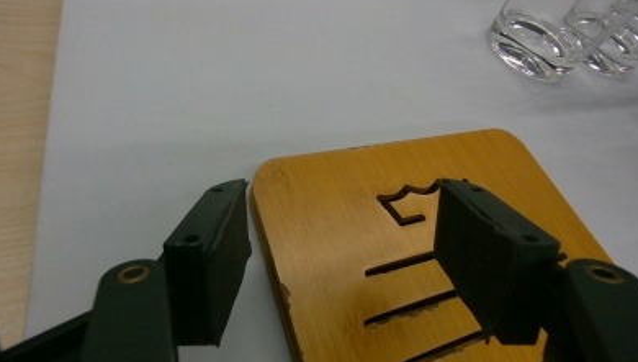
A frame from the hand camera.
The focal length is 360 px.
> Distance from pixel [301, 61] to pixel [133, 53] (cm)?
8.5cm
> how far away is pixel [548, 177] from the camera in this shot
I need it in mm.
195mm
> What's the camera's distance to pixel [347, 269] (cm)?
12.9cm
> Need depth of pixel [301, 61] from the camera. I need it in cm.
19.7cm
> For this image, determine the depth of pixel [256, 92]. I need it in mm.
175mm
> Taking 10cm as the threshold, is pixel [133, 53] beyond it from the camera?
yes
